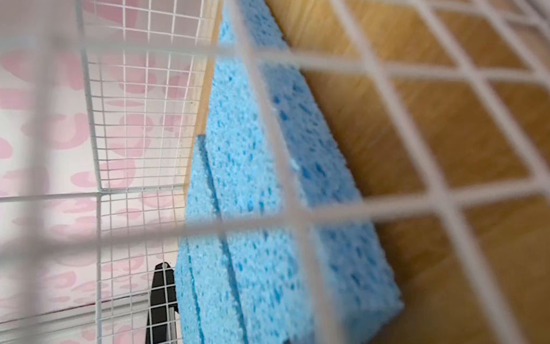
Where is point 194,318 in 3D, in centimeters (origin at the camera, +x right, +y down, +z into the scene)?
(-4.9, 8.6, 23.6)

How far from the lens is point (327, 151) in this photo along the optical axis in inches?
4.03

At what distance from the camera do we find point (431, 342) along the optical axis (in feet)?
0.279

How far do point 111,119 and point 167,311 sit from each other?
205mm

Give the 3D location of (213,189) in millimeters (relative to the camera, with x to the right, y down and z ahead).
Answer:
(-29, 8, 180)

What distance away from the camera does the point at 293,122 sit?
4.09 inches

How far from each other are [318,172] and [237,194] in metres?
0.058

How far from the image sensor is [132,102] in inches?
16.02

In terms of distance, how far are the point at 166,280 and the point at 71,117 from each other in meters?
0.193

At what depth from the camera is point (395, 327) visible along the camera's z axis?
0.315ft

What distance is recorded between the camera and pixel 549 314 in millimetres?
60

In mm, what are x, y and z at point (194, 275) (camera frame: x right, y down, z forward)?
(-47, 57, 222)

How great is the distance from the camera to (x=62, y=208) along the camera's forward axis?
1.737 feet

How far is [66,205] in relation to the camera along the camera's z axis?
528mm

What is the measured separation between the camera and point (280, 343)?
10.7cm

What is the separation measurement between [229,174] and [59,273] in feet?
2.134
